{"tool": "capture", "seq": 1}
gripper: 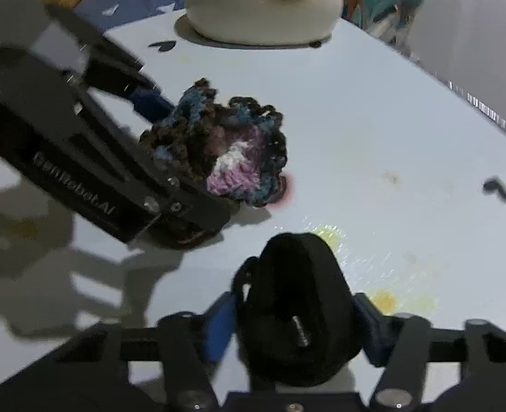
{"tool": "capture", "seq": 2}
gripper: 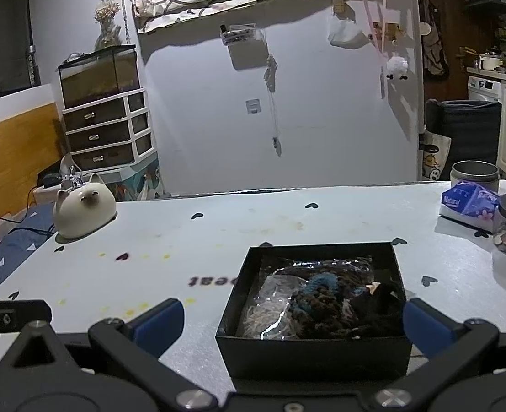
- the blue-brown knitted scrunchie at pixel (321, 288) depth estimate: 347 millimetres
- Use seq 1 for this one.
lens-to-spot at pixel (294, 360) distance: 118 millimetres
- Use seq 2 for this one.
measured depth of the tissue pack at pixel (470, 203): 518 millimetres
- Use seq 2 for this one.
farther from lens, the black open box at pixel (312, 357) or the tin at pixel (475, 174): The tin
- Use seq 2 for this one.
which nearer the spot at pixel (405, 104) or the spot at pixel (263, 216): The spot at pixel (263, 216)
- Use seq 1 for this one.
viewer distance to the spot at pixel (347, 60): 336 millimetres
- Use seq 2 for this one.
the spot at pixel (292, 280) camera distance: 417 millimetres
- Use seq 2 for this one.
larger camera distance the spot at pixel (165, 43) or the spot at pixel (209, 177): The spot at pixel (209, 177)
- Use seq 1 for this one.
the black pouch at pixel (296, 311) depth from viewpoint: 129 millimetres
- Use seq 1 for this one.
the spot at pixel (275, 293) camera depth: 133 millimetres
